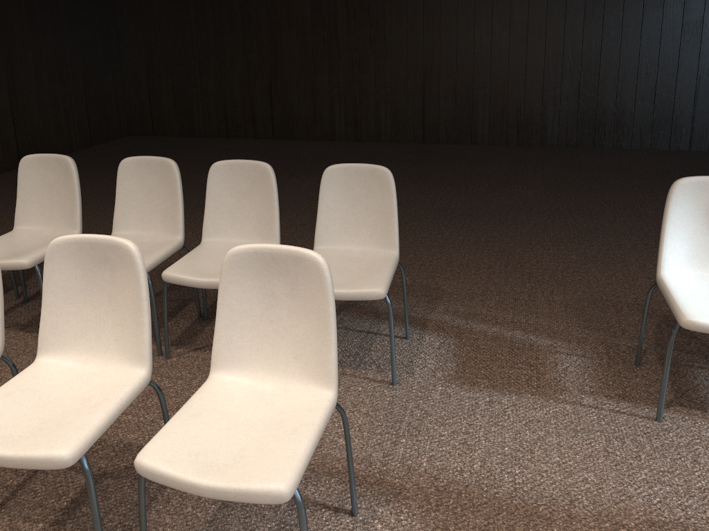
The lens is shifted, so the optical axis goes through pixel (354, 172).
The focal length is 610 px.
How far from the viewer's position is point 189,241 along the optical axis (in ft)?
15.0

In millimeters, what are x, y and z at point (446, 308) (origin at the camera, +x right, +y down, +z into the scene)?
(520, 771, 3415)

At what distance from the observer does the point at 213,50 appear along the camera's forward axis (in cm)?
853

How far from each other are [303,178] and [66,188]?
3151mm

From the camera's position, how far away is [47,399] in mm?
1897

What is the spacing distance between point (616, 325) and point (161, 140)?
7.10m

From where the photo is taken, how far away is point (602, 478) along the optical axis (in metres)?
2.13

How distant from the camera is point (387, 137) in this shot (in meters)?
8.19

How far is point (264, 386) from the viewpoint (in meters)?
1.92

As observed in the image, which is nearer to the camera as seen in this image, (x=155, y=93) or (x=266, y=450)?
(x=266, y=450)

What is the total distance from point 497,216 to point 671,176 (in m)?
2.31

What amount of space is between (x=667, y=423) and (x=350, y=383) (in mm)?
1301

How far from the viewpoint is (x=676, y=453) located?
224cm

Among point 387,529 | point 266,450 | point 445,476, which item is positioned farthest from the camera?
point 445,476

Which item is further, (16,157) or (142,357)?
(16,157)

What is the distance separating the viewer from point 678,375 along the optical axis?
108 inches

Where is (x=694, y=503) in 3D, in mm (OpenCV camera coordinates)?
(1127, 1100, 2009)

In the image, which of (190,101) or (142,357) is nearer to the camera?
(142,357)

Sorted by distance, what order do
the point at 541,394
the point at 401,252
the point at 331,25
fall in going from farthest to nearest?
the point at 331,25 > the point at 401,252 > the point at 541,394

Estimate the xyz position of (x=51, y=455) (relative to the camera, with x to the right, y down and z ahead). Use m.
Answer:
(-0.81, 0.76, 1.62)

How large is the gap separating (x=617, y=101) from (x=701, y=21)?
1.24 meters

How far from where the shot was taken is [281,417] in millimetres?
1773

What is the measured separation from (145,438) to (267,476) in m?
1.10
